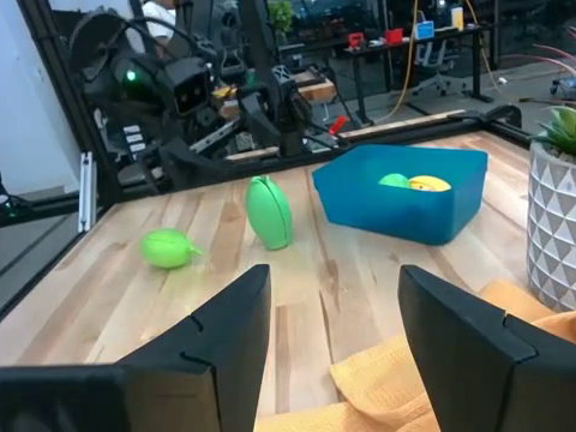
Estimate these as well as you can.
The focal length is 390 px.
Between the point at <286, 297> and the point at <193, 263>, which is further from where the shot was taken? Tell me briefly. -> The point at <193, 263> is farther.
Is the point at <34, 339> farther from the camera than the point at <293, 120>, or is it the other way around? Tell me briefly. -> The point at <293, 120> is further.
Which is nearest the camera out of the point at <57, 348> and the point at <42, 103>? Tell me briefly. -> That would be the point at <57, 348>.
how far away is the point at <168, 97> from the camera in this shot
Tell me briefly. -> Somewhere near 45.0 cm.
